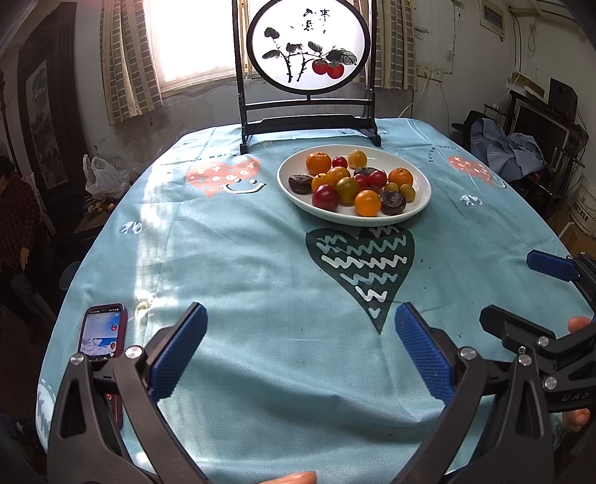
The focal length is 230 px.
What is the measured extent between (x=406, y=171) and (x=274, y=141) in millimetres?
354

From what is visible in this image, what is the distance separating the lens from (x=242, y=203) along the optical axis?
0.365 metres

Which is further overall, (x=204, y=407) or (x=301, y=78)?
(x=301, y=78)

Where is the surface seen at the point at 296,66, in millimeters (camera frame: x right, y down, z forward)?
(-5, -439, 467)

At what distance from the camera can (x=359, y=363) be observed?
0.187m

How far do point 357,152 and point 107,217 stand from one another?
3.809 feet

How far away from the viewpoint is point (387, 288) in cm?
24.5

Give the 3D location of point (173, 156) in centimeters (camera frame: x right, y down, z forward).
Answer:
(-33.4, -22.7, 53.2)

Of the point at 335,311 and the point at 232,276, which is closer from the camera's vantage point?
the point at 335,311

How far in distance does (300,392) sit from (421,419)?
4.36 inches

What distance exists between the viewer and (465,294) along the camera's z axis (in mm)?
225

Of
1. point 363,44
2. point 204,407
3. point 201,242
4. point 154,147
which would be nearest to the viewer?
point 204,407

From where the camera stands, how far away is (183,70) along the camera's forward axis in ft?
2.821

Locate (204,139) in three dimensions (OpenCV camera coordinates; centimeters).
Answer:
(-28.9, -31.4, 63.4)

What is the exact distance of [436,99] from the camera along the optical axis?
1.025 metres

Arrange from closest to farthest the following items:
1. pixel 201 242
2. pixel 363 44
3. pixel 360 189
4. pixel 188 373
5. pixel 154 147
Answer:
pixel 188 373, pixel 201 242, pixel 360 189, pixel 363 44, pixel 154 147

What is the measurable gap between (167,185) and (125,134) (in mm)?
1111

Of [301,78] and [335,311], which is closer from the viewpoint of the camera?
[335,311]

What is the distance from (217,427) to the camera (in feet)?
0.470

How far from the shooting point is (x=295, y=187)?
0.361 metres

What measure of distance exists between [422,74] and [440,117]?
0.301m

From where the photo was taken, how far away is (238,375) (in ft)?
0.586

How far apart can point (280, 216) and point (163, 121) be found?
1177 mm
